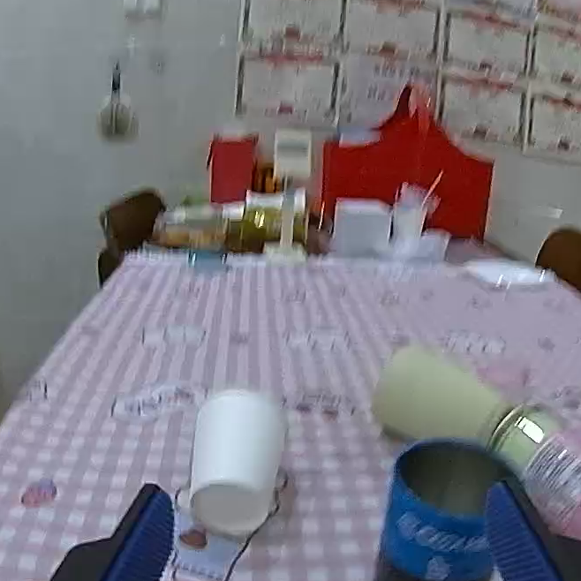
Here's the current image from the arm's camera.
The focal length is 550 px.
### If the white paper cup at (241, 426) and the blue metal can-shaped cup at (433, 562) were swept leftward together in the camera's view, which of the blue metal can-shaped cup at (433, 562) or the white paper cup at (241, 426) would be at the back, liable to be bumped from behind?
the blue metal can-shaped cup

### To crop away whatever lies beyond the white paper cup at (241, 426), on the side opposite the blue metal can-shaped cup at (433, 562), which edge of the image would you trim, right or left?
left

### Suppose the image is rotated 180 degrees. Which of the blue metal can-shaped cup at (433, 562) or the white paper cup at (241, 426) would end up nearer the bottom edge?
the white paper cup

